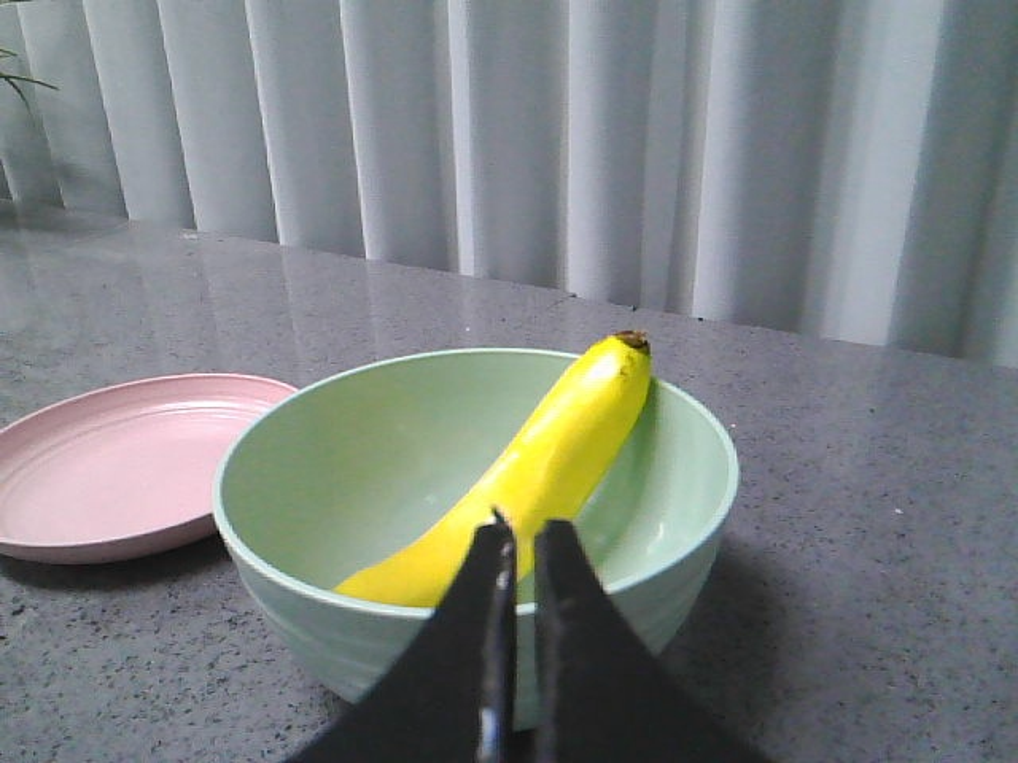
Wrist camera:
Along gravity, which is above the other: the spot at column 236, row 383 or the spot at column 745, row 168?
The spot at column 745, row 168
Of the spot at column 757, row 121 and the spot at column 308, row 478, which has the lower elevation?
The spot at column 308, row 478
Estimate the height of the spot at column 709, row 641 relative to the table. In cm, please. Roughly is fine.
0 cm
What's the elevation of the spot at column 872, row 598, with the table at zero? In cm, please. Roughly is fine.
0 cm
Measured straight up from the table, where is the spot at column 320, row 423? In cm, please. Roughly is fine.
8 cm
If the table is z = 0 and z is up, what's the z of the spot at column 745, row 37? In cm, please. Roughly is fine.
23 cm
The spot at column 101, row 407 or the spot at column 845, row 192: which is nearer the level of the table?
The spot at column 101, row 407
